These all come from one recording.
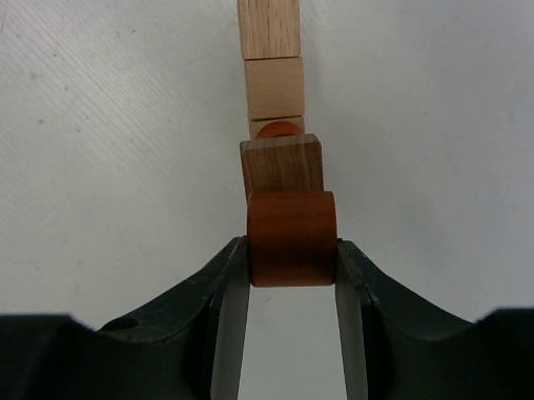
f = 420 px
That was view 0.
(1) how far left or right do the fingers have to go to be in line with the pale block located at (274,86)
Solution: left: 0.9cm
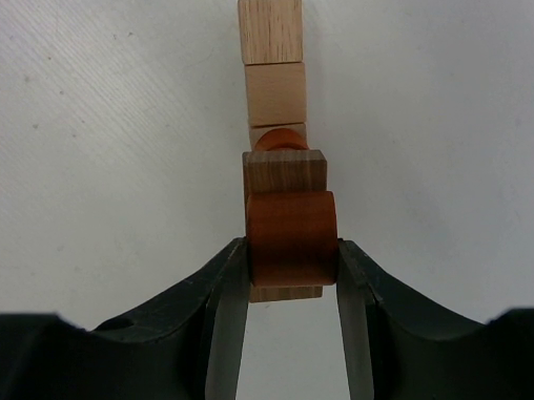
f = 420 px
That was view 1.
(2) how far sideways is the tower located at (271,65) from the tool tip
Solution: left: 1.0cm
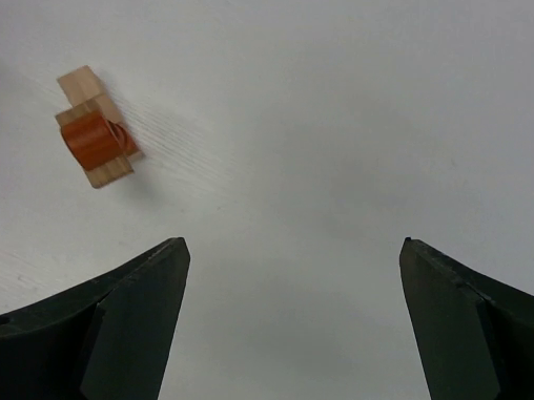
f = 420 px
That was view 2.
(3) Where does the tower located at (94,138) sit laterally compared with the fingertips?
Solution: left: 13.8cm
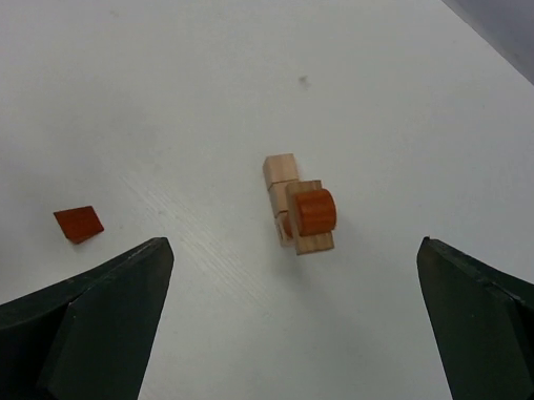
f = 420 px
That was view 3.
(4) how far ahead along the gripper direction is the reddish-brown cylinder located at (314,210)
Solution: ~11.9cm
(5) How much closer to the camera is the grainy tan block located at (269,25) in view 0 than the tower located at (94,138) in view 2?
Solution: 8.4cm
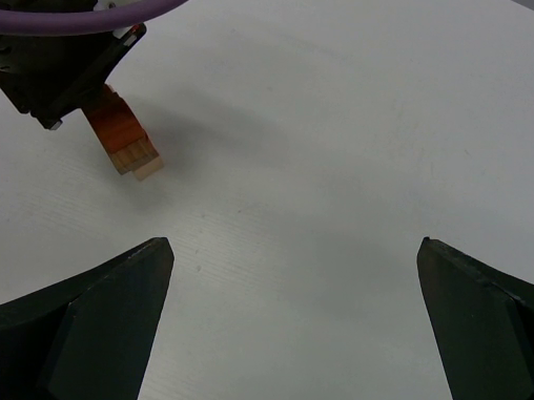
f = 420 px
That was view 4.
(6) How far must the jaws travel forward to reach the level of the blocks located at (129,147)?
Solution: ~14.5cm
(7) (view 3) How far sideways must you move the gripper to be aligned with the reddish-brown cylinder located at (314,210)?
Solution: right: 1.7cm
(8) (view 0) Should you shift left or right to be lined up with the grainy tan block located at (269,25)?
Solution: left
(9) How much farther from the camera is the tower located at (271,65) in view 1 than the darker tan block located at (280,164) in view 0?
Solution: 5.4cm
